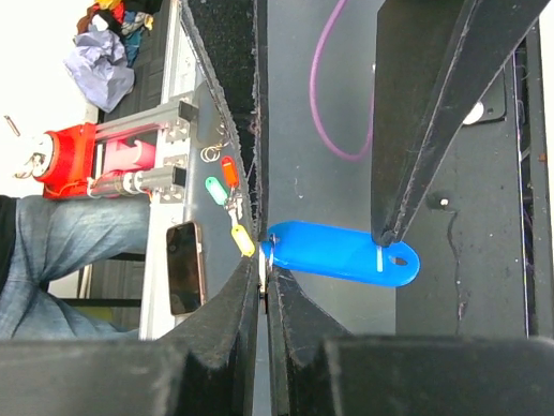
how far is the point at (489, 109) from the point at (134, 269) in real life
1.891 m
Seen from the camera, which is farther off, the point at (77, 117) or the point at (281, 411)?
The point at (77, 117)
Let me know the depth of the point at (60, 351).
0.032 m
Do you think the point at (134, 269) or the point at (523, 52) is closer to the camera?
The point at (523, 52)
